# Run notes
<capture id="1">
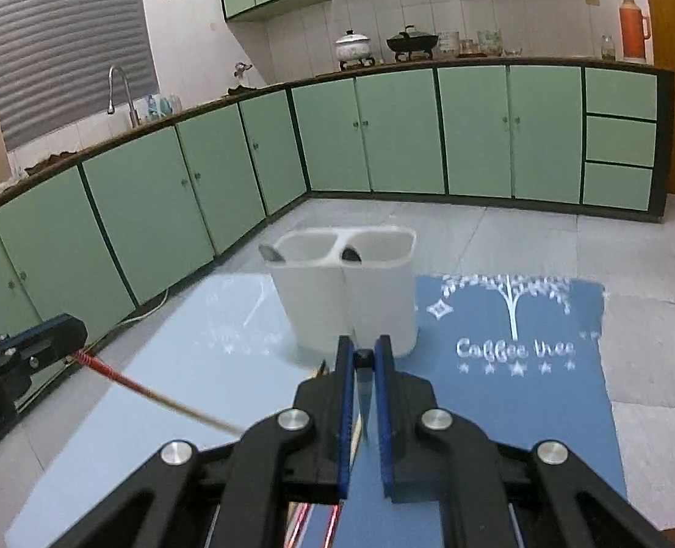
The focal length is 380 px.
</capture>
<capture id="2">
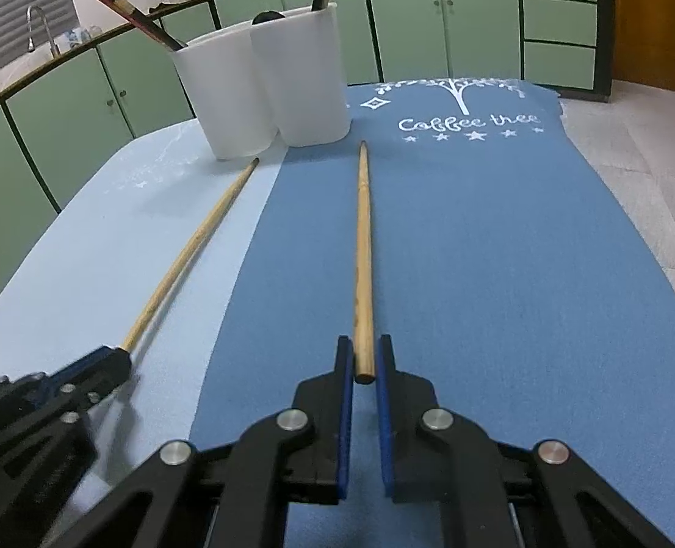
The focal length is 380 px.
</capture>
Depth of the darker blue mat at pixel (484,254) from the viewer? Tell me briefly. Close to 0.19 meters.
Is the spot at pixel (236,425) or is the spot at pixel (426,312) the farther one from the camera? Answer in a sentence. The spot at pixel (426,312) sits farther back.
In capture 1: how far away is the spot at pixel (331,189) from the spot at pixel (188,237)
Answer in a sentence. That's roughly 1.03 meters.
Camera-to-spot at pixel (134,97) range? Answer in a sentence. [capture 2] The camera is 1.41 meters from the spot at pixel (134,97).
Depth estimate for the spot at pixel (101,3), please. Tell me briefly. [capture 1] About 1.39 meters.
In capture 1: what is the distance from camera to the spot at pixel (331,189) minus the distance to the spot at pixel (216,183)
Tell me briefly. Looks like 0.59 meters.
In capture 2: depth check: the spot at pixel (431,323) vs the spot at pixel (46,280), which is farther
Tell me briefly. The spot at pixel (46,280).
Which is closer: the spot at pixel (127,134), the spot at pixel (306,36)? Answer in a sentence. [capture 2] The spot at pixel (306,36) sits closer.
